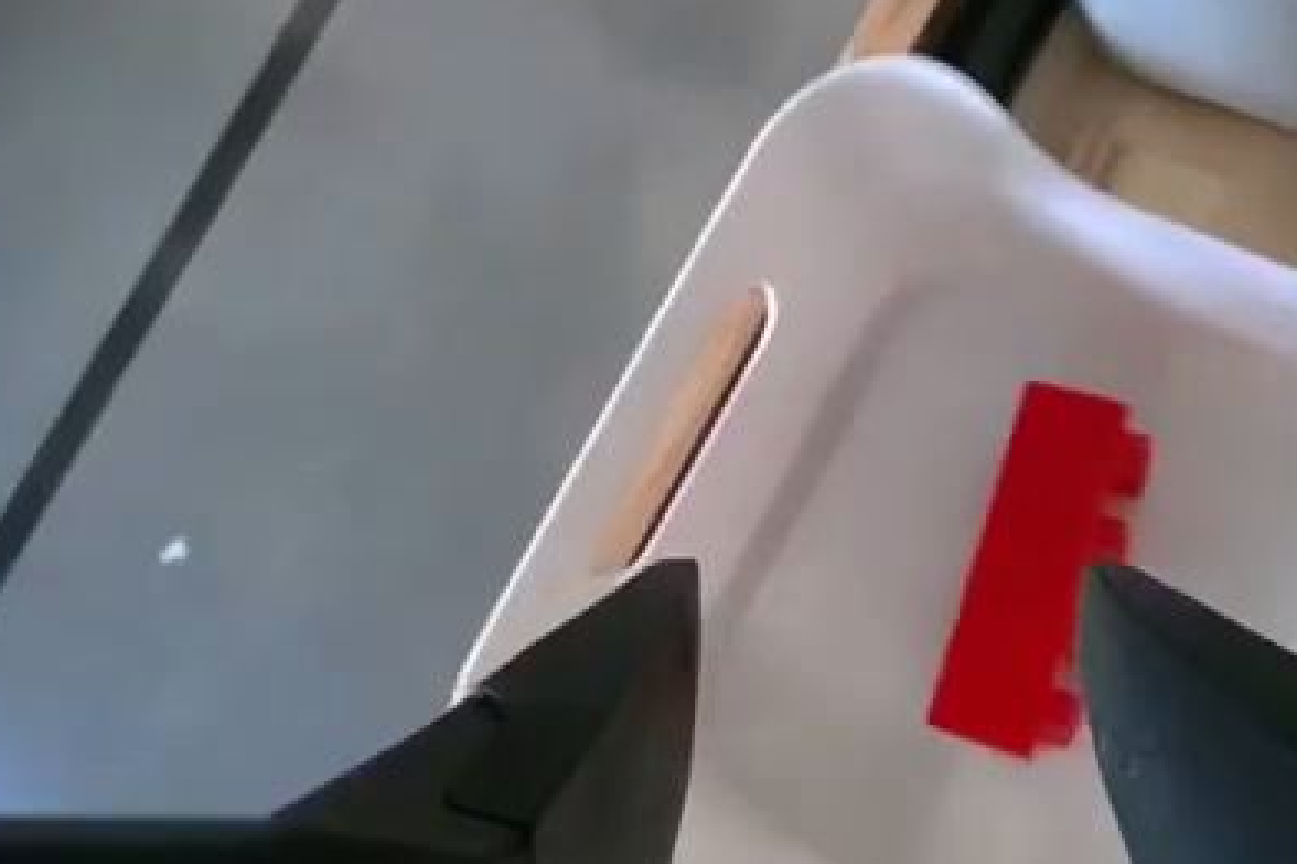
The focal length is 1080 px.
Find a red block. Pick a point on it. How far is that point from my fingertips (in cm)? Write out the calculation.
Where the fingertips would meet: pixel (908, 618), depth ≈ 11.0 cm
Red block: pixel (1030, 571), depth ≈ 18.7 cm
Forward = object depth - fingertip depth = 18.7 - 11.0 = 7.7 cm
Right of the fingertips ≈ 2.8 cm
Down from the fingertips ≈ 0.5 cm
Straight-line distance = √(forward² + right² + down²) = √(7.7² + 2.8² + 0.5²) = 8.2 cm
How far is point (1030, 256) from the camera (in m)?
0.207
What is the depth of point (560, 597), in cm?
17.1
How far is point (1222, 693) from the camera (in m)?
0.078
